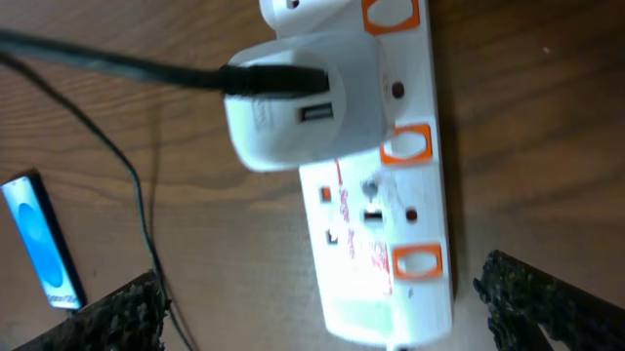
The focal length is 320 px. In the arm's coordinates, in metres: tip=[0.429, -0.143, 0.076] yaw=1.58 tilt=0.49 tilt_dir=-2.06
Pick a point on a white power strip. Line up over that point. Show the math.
White power strip: at (374, 199)
Spot straight below the gripper: (364, 226)
Error right in the picture ≈ 0.004 m
Error up in the picture ≈ 0.014 m
Picture right, in the arm's axes = (cos(yaw), sin(yaw)) = (cos(1.58), sin(1.58)) = (-0.009, 1.000)
Picture up, in the arm's axes = (-sin(yaw), cos(yaw)) = (-1.000, -0.009)
Move = error right * picture right + error up * picture up = 0.004 * (-0.009, 1.000) + 0.014 * (-1.000, -0.009) = (-0.014, 0.004) m
New position = tip + move = (0.429, -0.143) + (-0.014, 0.004) = (0.415, -0.139) m
Distance to move = sqrt((-0.014)^2 + 0.004^2) = 0.015 m
Lined up before moving (within 0.02 m)? 0.015 < 0.02, so yes
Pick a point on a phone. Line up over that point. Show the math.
Phone: at (22, 190)
Spot straight below the gripper: (364, 226)
Error right in the picture ≈ -0.380 m
Error up in the picture ≈ -0.034 m (measured parallel to the ground, though from here the point appears above the landing spot)
Picture right, in the arm's axes = (cos(yaw), sin(yaw)) = (cos(1.58), sin(1.58)) = (-0.009, 1.000)
Picture up, in the arm's axes = (-sin(yaw), cos(yaw)) = (-1.000, -0.009)
Move = error right * picture right + error up * picture up = -0.380 * (-0.009, 1.000) + (-0.034) * (-1.000, -0.009) = (0.037, -0.380) m
New position = tip + move = (0.429, -0.143) + (0.037, -0.380) = (0.466, -0.523) m
Distance to move = sqrt(0.037^2 + (-0.380)^2) = 0.382 m
Lined up before moving (within 0.02 m)? 0.382 >= 0.02, so no
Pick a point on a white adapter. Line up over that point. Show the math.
White adapter: at (294, 132)
Spot straight below the gripper: (364, 226)
Error right in the picture ≈ -0.018 m
Error up in the picture ≈ 0.045 m
Picture right, in the arm's axes = (cos(yaw), sin(yaw)) = (cos(1.58), sin(1.58)) = (-0.009, 1.000)
Picture up, in the arm's axes = (-sin(yaw), cos(yaw)) = (-1.000, -0.009)
Move = error right * picture right + error up * picture up = -0.018 * (-0.009, 1.000) + 0.045 * (-1.000, -0.009) = (-0.045, -0.018) m
New position = tip + move = (0.429, -0.143) + (-0.045, -0.018) = (0.384, -0.161) m
Distance to move = sqrt((-0.045)^2 + (-0.018)^2) = 0.048 m
Lined up before moving (within 0.02 m)? 0.048 >= 0.02, so no
